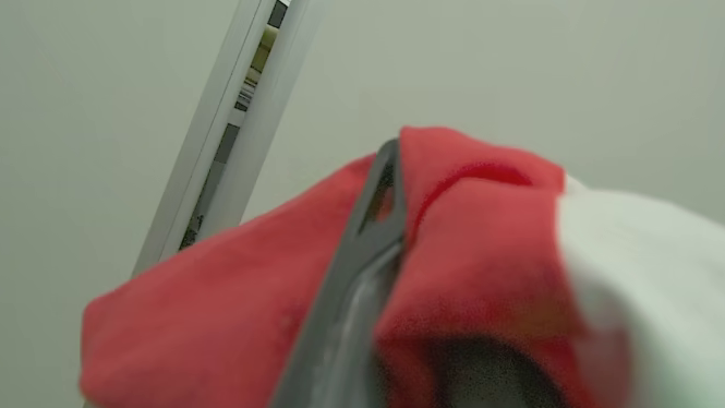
- Tell which is farther away: the white panel at (618, 44) or the spot at (201, 122).
- the white panel at (618, 44)
- Estimate the camera's range to the spot at (422, 40). (in centimetres)
- 58.8 cm
- camera to the spot at (100, 151) distance pls
(in centimetres)
- 52.1 cm
- What's the spatial distance between the white panel at (618, 44) and the spot at (422, 40)? (in centimetres)
- 29.6 cm
- Estimate the true distance between the spot at (2, 320) and the spot at (74, 247). (in centimetres)
- 8.7 cm
- Kindly provide the distance between the spot at (100, 151) and the spot at (201, 122). (in centimetres)
- 9.1 cm
- More than 42 cm between the camera and the spot at (74, 247)?
- yes
- In this picture, how far from the camera is the spot at (321, 9)? (in centimetres)
- 54.7 cm
